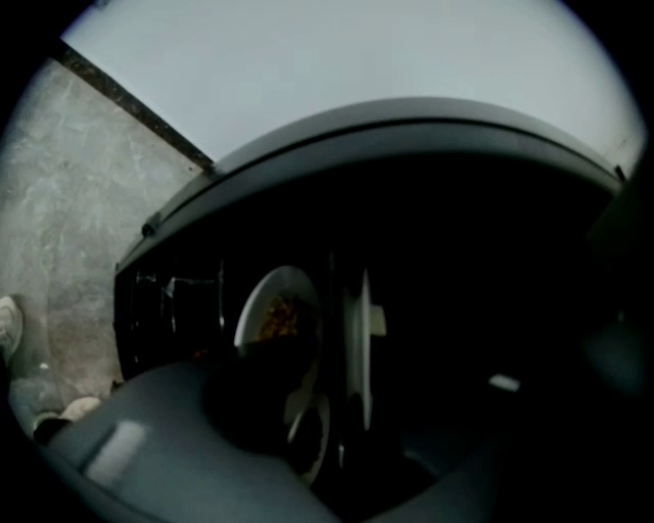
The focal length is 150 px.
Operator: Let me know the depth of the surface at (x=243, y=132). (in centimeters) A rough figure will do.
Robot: 44cm
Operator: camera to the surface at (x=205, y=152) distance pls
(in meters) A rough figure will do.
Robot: 0.47m
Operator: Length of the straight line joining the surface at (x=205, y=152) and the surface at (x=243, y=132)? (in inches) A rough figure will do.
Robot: 8in
